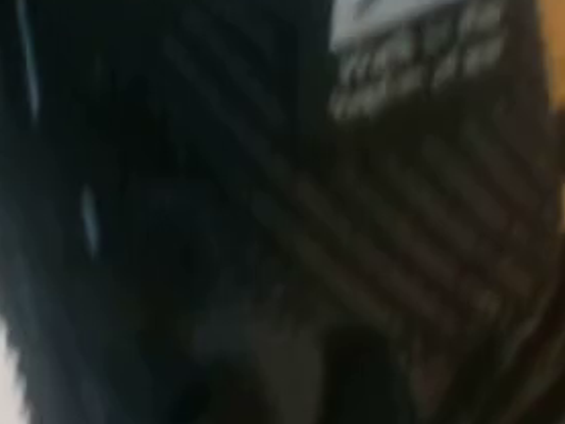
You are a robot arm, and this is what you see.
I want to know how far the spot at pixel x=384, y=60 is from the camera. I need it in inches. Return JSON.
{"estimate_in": 5.3}
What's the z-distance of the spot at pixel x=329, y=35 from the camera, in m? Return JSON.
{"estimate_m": 0.128}
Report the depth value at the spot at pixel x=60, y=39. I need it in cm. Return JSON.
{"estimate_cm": 15.1}
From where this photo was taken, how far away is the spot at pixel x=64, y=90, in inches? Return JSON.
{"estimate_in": 5.9}
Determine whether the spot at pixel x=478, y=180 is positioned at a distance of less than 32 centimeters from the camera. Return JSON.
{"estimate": true}
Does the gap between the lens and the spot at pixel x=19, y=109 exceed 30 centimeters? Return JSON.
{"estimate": false}
